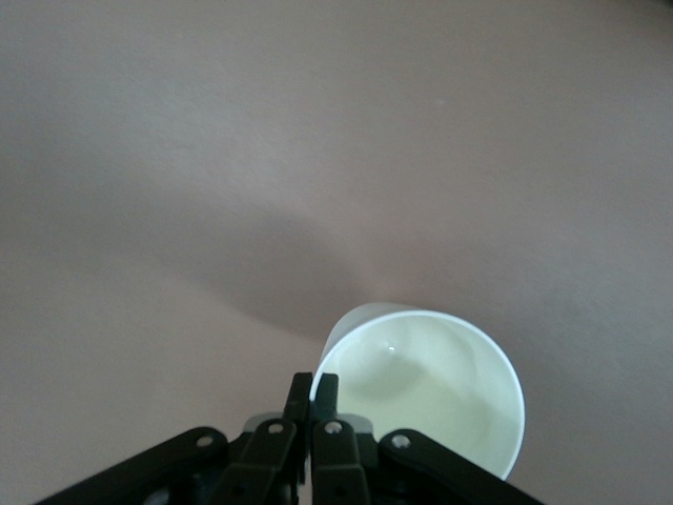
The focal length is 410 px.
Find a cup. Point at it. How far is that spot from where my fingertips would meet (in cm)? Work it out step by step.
Where the fingertips would meet: at (314, 411), depth ~ 16.4 cm
Cup: at (422, 370), depth ~ 20.6 cm
Forward = object depth - fingertip depth = 20.6 - 16.4 = 4.2 cm
Right of the fingertips ~ 5.2 cm
Down from the fingertips ~ -0.5 cm
Total distance = sqrt(forward**2 + right**2 + down**2) = sqrt(4.2**2 + 5.2**2 + (-0.5)**2) = 6.7 cm
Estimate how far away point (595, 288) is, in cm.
26.7
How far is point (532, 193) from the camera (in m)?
0.262
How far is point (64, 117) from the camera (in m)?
0.276
